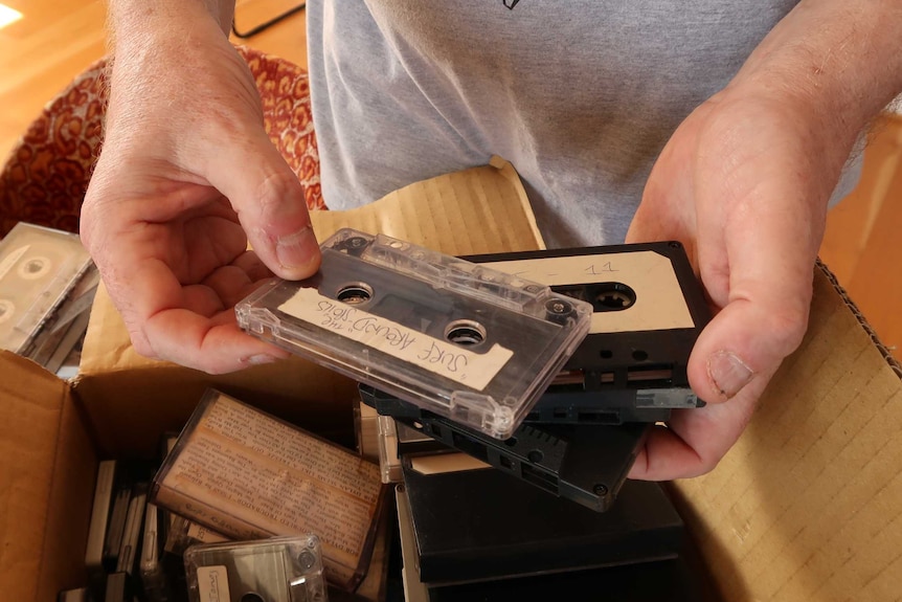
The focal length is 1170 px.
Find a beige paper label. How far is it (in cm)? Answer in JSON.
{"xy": [398, 339], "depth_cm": 37.6}
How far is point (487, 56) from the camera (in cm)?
46.9
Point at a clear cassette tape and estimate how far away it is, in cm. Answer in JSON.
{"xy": [424, 329], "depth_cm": 38.3}
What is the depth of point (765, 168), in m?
0.36
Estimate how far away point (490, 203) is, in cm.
53.8
